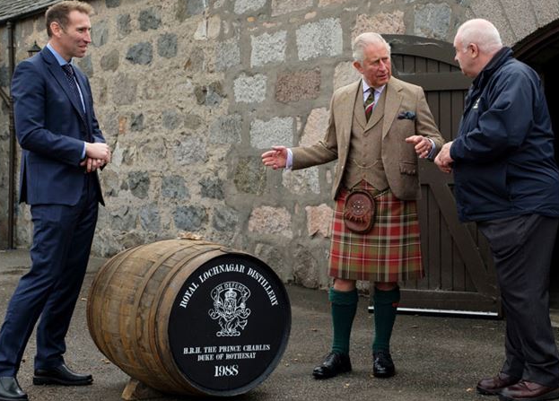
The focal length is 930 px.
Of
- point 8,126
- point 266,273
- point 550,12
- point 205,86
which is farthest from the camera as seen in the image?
point 8,126

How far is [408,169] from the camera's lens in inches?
190

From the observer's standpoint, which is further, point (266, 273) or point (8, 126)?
point (8, 126)

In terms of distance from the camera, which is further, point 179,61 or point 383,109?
point 179,61

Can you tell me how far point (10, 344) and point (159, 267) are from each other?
0.82 metres

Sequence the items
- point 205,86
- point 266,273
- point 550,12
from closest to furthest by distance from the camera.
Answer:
1. point 266,273
2. point 550,12
3. point 205,86

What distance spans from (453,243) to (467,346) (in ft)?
3.73

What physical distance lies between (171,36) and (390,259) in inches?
207

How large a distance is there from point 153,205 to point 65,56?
16.8 feet

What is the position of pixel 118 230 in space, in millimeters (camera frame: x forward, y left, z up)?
(10258, 1769, -326)

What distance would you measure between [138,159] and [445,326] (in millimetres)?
4602

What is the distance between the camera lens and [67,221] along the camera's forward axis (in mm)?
4489

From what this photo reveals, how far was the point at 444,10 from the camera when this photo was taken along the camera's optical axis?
6809 millimetres

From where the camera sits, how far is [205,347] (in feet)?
13.7

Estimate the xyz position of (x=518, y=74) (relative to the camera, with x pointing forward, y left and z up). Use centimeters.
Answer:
(429, -110, 58)

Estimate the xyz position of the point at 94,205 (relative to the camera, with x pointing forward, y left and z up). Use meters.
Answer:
(4.73, 0.94, -0.03)

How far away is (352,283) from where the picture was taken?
4978 mm

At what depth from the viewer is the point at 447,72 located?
6.56 m

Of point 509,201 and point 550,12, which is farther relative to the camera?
point 550,12

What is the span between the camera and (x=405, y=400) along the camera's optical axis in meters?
4.41

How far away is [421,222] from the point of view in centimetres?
678

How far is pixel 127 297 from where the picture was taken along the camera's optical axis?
4.23 meters

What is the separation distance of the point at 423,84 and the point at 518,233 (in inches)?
99.5
